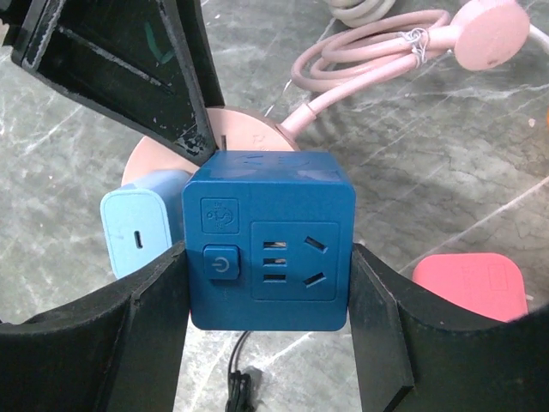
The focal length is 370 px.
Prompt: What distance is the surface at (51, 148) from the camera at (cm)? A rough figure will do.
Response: 35 cm

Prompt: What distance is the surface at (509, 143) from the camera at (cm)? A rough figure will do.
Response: 23 cm

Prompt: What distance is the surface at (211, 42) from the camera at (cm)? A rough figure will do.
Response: 32 cm

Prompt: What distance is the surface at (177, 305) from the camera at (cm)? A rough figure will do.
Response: 12 cm

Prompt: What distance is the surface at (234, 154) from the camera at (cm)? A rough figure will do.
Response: 17 cm

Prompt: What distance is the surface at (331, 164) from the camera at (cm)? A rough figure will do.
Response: 15 cm

